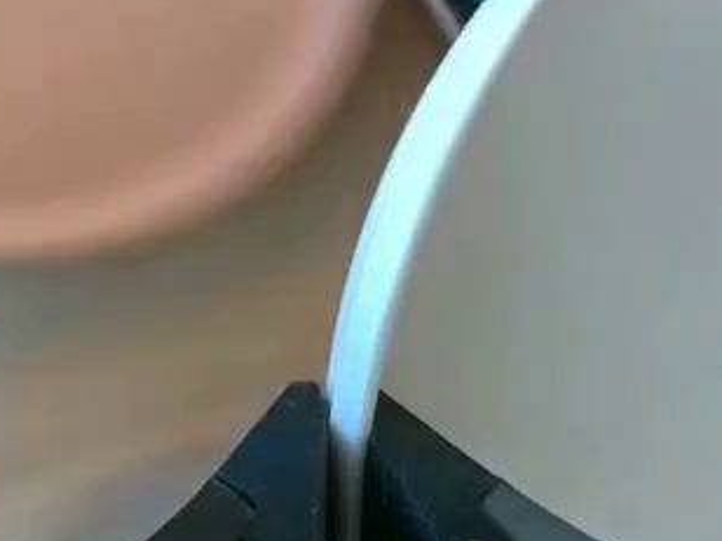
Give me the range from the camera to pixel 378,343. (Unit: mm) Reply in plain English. I'd say 90 millimetres.
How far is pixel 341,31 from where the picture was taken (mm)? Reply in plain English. About 222 millimetres.
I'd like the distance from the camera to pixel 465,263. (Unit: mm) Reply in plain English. It's 116 millimetres away.
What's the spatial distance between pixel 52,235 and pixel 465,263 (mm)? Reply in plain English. Roughly 121 millimetres.
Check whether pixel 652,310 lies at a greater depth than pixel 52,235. No.
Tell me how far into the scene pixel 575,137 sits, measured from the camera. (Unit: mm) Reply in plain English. That's 122 millimetres.
